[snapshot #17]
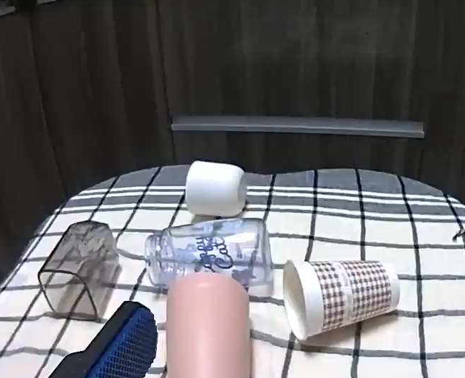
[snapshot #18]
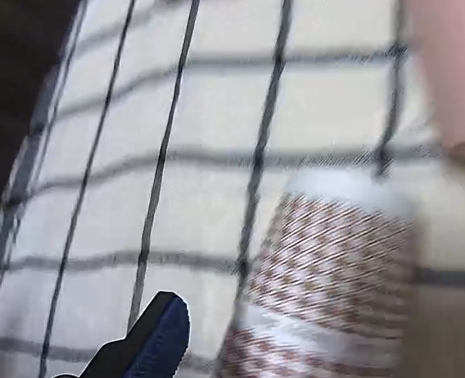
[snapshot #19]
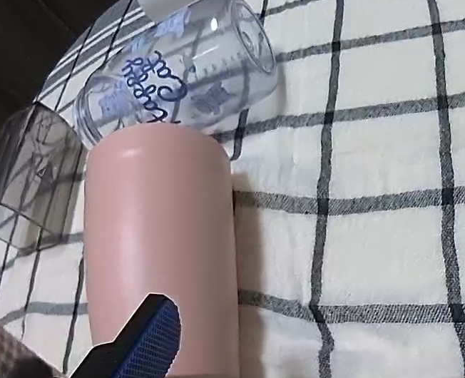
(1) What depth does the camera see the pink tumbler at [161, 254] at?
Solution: 16.7 centimeters
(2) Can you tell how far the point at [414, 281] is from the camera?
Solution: 16.4 centimeters
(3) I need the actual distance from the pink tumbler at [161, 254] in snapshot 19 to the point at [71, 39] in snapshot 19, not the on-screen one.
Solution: 102.6 centimeters
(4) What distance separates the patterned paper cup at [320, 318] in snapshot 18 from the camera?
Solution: 13.5 centimeters
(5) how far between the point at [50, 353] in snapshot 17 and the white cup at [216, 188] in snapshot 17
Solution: 27.7 centimeters
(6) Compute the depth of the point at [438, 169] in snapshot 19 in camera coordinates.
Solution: 18.1 centimeters
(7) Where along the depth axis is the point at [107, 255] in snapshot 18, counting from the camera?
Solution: 24.8 centimeters
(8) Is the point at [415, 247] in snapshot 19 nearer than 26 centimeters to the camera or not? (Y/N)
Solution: Y
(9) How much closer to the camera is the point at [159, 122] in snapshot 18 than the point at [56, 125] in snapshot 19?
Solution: 7.0 centimeters
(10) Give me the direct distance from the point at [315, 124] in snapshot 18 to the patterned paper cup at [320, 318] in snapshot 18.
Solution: 10.1 centimeters
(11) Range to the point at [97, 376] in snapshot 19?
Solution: 8.5 centimeters
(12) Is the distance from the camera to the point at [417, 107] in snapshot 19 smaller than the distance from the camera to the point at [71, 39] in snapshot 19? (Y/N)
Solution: Y
